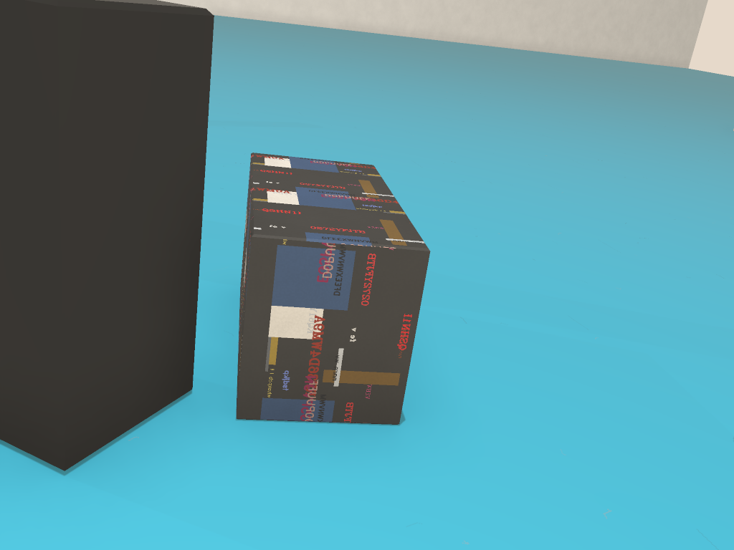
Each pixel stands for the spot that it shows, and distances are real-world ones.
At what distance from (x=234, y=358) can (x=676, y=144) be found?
1.081 m

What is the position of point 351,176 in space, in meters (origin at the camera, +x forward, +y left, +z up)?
(0.355, 0.008, 0.048)

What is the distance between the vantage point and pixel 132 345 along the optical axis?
0.252 meters

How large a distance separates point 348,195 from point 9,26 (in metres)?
0.157

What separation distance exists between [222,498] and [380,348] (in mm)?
81

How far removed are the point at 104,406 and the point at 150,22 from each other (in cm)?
12.7

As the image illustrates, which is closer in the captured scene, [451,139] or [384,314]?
[384,314]

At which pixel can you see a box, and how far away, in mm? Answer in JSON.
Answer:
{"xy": [326, 293], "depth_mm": 268}

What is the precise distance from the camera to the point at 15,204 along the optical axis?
0.700 feet

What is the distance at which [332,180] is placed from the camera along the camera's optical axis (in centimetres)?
34.3

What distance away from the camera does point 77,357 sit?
229mm

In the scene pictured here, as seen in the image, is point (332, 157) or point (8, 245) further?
point (332, 157)

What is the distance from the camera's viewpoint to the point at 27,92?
0.199 metres

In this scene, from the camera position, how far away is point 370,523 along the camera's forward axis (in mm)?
238

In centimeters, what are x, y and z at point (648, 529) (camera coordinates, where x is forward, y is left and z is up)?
(25.4, -9.9, -8.9)

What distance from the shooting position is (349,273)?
266 millimetres

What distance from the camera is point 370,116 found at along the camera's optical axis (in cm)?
103.5

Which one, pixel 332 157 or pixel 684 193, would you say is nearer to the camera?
pixel 332 157
